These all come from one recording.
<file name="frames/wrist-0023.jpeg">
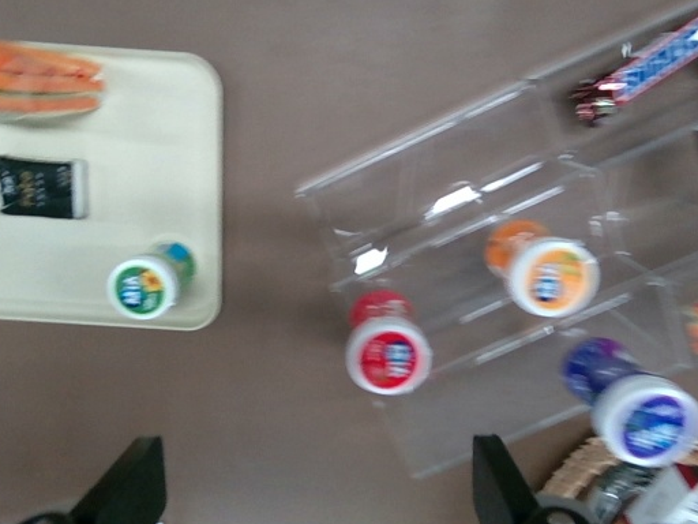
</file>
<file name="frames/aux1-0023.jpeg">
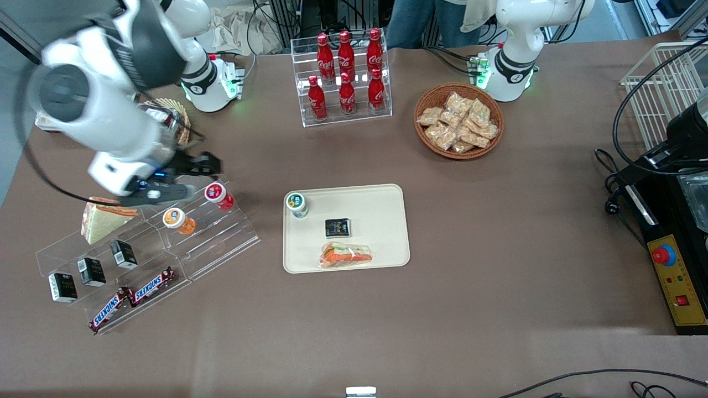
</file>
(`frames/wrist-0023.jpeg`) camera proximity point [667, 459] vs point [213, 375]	point [667, 459]
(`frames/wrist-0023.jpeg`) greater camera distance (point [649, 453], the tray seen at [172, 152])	the tray seen at [172, 152]
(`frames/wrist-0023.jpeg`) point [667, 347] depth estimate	15.6 inches
